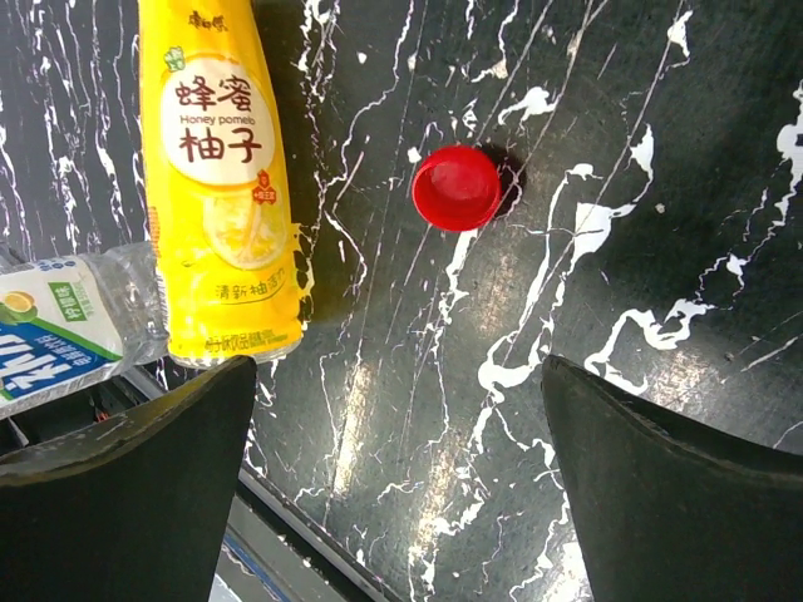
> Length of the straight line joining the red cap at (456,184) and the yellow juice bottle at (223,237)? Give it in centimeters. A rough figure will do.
11 centimeters
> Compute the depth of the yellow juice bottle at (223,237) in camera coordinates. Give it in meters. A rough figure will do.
0.22 meters
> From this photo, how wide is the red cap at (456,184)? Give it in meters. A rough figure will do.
0.03 meters
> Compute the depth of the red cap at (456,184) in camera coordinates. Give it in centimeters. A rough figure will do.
19 centimeters
